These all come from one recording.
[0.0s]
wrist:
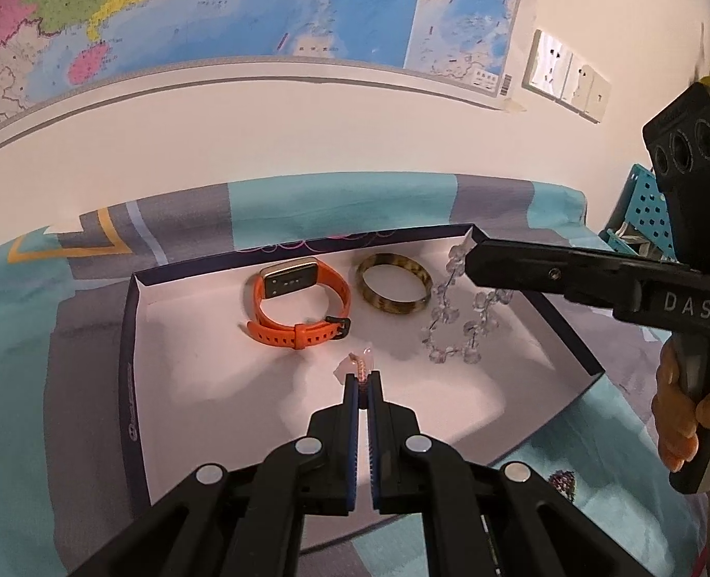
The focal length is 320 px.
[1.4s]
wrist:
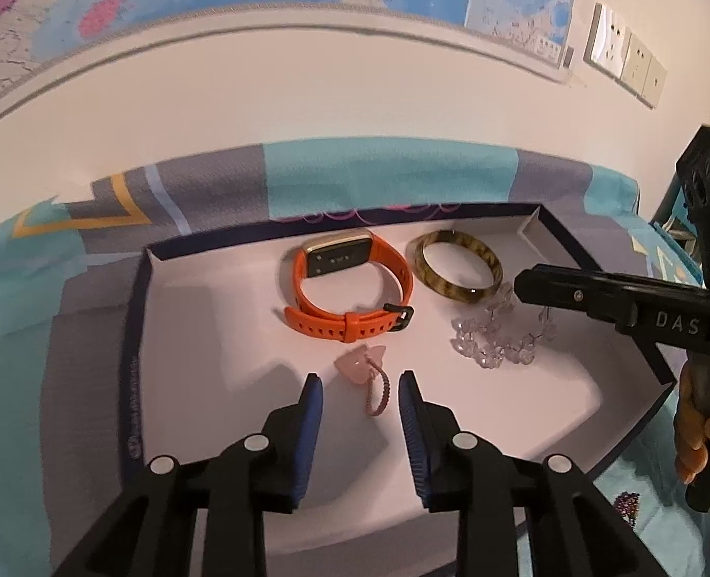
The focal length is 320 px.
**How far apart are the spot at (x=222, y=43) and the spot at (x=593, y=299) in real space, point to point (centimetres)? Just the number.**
26.9

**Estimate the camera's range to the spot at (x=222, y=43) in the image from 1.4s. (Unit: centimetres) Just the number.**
15.7

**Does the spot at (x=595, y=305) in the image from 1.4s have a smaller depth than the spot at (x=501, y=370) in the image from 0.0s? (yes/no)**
yes

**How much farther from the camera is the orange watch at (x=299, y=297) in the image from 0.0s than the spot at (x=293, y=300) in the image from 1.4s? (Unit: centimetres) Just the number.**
5.2

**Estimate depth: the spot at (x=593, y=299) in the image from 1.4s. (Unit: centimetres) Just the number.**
12.1

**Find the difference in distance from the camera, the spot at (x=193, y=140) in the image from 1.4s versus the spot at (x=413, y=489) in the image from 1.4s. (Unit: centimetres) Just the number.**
8.6

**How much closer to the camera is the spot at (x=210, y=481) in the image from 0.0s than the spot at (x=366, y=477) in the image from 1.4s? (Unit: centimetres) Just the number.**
5.6

